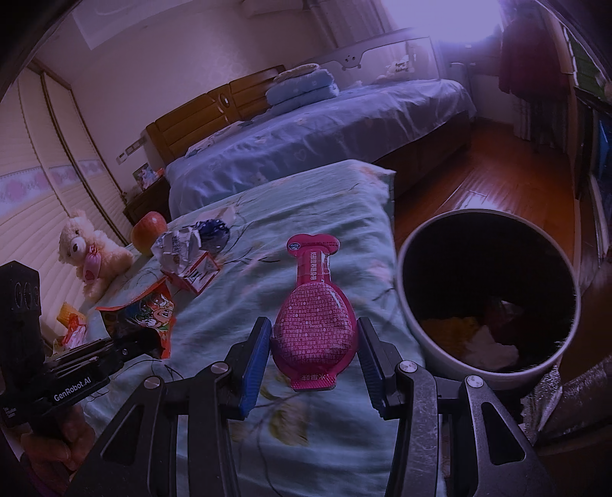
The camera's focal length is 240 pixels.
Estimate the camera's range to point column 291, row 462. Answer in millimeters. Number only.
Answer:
100
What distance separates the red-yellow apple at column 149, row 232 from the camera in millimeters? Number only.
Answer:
387
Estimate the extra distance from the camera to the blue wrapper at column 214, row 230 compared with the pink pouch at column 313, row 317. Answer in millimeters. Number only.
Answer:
180
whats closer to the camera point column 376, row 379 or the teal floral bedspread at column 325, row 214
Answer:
point column 376, row 379
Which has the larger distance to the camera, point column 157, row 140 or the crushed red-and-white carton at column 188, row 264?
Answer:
point column 157, row 140
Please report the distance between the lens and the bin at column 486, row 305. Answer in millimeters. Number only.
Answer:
250
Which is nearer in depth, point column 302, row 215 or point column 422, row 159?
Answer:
point column 302, row 215
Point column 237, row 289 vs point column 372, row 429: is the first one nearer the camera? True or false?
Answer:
False.
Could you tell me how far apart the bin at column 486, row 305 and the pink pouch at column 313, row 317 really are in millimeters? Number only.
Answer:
275
